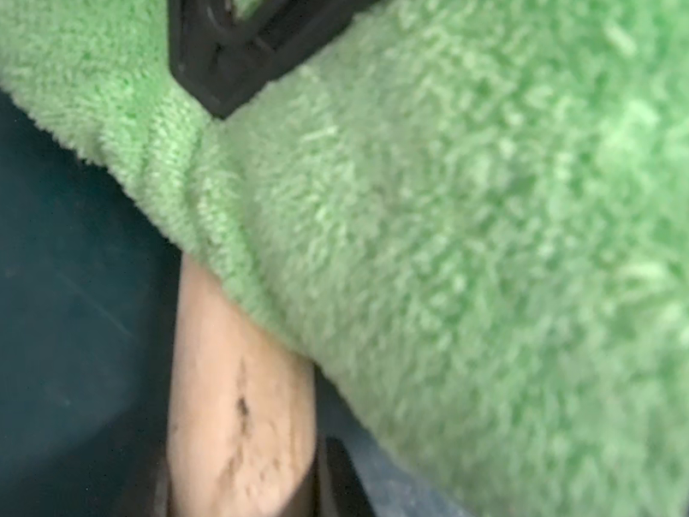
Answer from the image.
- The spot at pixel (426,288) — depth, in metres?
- Close to 0.064 m.
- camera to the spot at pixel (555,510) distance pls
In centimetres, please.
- It's 6.2 cm away.
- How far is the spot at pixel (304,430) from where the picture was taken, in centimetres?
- 8.9 cm.
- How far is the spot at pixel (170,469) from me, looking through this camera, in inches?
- Roughly 3.3 in.
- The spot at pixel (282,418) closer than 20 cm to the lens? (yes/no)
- Yes.
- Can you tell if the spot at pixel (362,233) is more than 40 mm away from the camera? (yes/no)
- Yes.
